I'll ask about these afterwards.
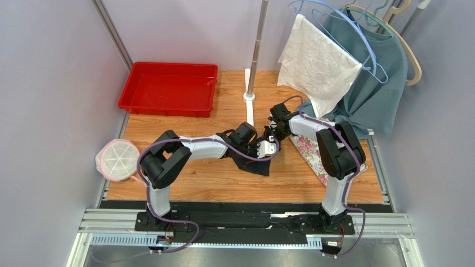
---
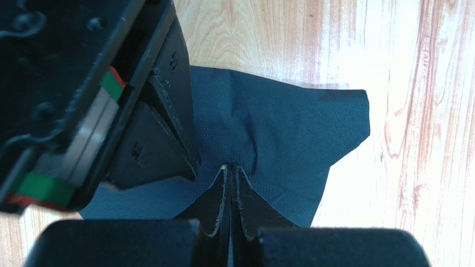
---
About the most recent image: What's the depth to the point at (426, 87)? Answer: about 0.146 metres
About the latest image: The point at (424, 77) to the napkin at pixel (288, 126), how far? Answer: about 0.079 metres
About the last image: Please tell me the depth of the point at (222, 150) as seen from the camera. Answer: about 0.153 metres
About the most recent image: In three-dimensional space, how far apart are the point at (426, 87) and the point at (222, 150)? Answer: about 0.118 metres
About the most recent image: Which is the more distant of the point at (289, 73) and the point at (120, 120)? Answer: the point at (289, 73)
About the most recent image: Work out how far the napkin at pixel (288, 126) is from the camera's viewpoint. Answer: about 0.146 metres
